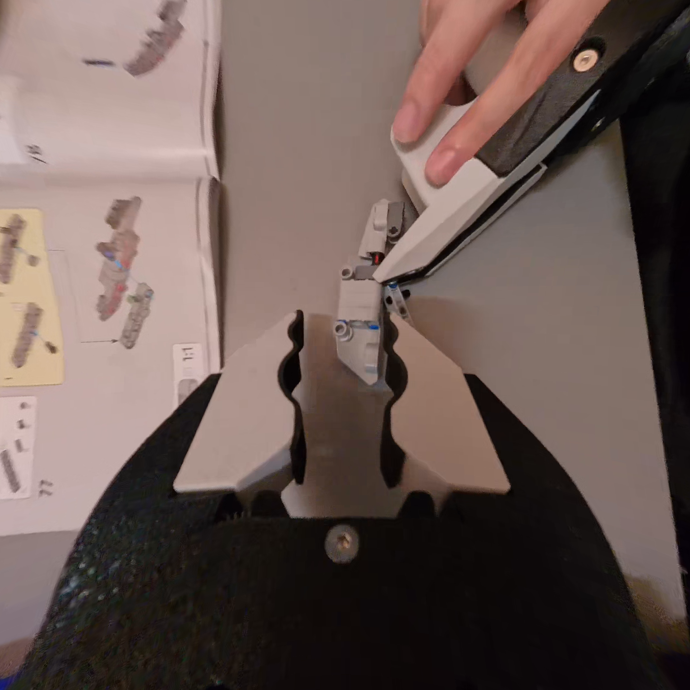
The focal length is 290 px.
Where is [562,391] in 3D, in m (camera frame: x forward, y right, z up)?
(0.178, 0.133, -0.029)

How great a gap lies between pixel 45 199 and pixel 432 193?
0.200 meters

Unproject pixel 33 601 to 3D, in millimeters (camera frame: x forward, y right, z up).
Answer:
(152, -163, -134)

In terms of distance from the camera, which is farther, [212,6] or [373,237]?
[212,6]

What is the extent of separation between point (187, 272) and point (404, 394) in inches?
5.52

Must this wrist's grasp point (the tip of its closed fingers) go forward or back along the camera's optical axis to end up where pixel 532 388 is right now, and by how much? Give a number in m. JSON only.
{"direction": "forward", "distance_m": 0.024}

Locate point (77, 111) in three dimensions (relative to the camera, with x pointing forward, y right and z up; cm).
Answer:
(16.2, -15.0, 13.1)

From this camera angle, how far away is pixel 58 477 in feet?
0.513

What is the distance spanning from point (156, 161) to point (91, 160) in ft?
0.115

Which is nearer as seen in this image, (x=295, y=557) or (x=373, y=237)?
(x=295, y=557)

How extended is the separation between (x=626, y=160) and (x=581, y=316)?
0.397 ft

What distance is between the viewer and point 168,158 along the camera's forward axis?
0.556ft

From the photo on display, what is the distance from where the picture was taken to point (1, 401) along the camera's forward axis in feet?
0.518

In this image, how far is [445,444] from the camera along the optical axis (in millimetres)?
72

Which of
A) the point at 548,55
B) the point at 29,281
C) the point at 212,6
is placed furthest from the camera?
the point at 212,6

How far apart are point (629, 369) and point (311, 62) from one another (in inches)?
11.14

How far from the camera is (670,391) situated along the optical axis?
0.192 m

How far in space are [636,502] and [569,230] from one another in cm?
17.2

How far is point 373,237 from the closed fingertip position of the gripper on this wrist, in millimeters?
46

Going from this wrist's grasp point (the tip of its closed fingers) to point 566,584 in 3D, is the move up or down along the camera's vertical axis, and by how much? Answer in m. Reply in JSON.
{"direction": "down", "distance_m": 0.054}

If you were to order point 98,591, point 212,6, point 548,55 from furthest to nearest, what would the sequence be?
1. point 212,6
2. point 548,55
3. point 98,591

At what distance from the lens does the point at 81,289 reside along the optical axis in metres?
0.158

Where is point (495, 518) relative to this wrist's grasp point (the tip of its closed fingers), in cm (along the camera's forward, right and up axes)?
(-9.5, 3.0, -4.9)

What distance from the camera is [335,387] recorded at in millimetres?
171

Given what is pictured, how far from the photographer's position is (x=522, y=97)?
0.343 feet

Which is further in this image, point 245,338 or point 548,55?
point 245,338

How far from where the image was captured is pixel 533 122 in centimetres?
10.1
